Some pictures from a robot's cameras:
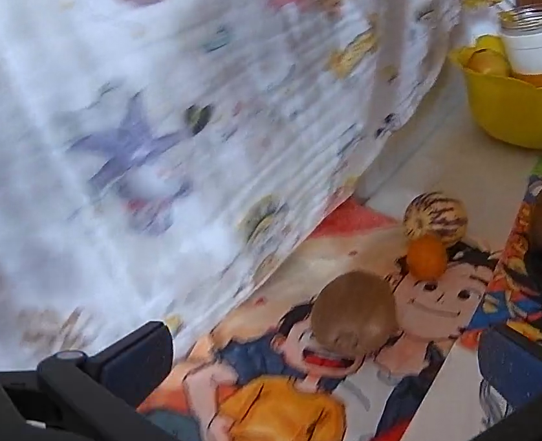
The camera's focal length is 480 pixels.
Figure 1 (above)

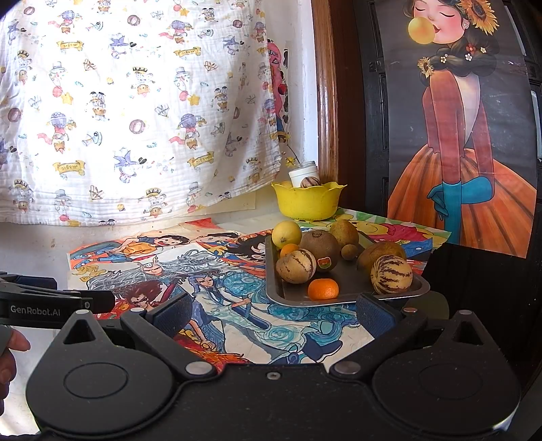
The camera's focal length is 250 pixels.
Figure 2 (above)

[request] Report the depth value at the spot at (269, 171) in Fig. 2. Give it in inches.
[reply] 29
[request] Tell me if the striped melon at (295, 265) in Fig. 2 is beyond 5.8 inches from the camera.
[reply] yes
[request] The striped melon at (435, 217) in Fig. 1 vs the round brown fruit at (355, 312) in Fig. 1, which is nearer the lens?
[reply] round brown fruit
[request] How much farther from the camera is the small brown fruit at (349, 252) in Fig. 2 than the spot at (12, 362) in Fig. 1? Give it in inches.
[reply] 8
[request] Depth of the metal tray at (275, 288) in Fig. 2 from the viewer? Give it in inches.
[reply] 11
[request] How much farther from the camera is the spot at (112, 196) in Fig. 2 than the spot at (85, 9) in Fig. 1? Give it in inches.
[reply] 10
